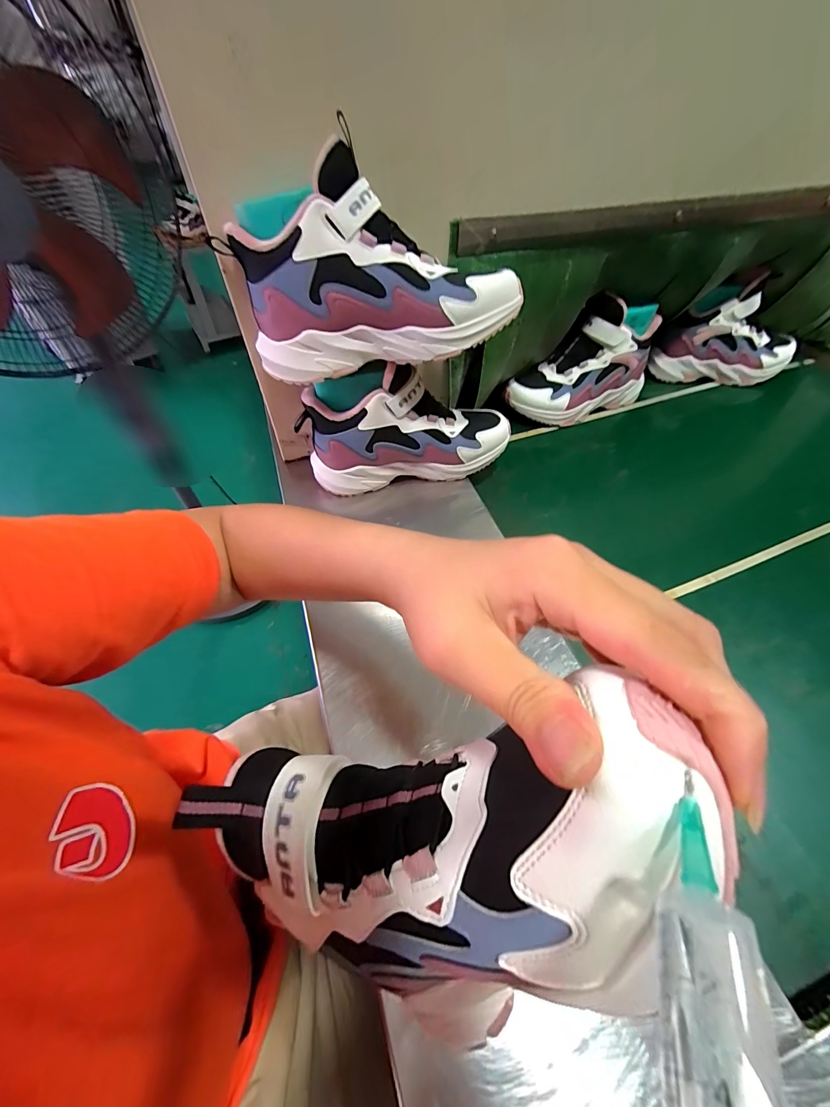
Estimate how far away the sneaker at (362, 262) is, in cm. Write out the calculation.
Edge pixels: (324, 147), (503, 330)
Real span parallel to the image plane ≈ 22.9 cm
Span in the image = sqrt((503 - 324)^2 + (330 - 147)^2) = 256 px
Focal length ≈ 400 px
Depth = focal length * real span / span in the image = 400 * 22.9 / 256 = 35.8 cm
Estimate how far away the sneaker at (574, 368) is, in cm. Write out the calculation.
Edge pixels: (657, 305), (540, 424)
Real span parallel to the image plane ≈ 25.3 cm
Span in the image = sqrt((657 - 540)^2 + (424 - 305)^2) = 167 px
Depth = focal length * real span / span in the image = 400 * 25.3 / 167 = 60.6 cm
